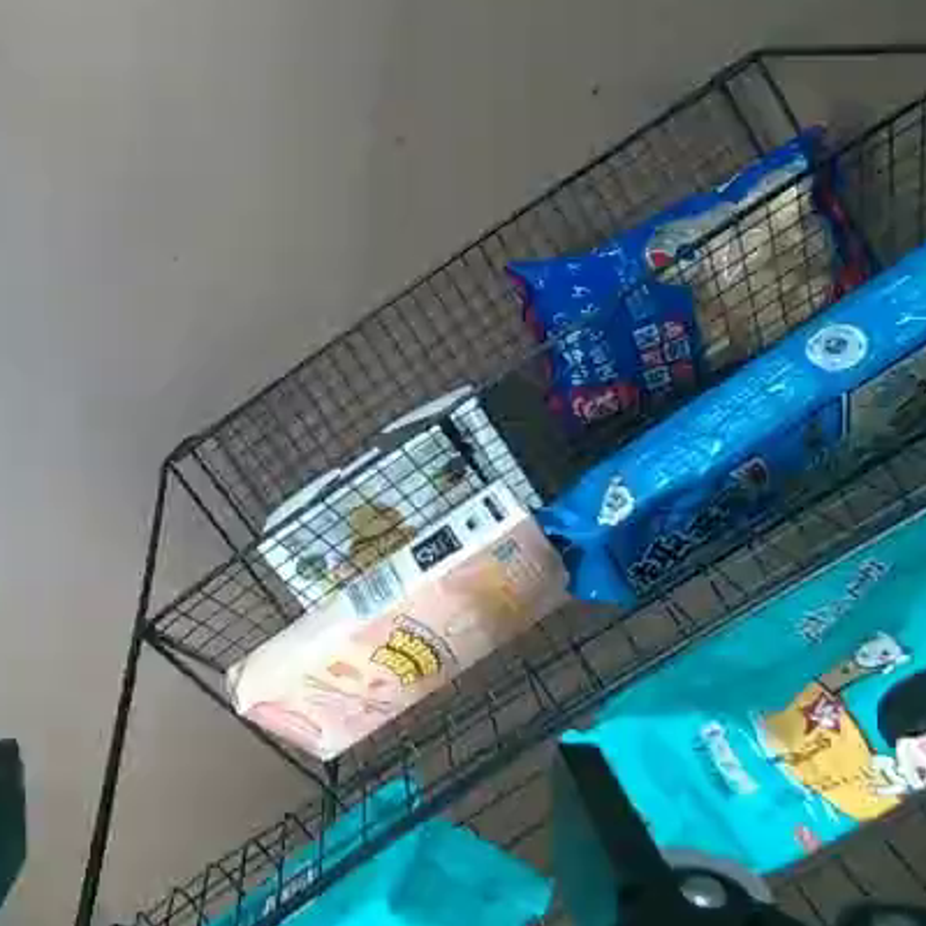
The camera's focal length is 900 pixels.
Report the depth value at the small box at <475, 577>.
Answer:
Depth: 0.385 metres.
